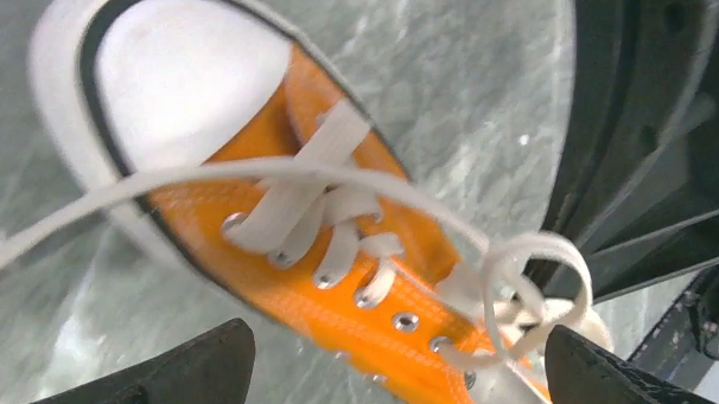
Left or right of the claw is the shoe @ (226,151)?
Left
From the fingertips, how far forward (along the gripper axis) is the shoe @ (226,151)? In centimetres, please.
Approximately 4cm
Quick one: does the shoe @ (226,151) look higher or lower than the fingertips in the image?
Higher
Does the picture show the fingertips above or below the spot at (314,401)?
Above
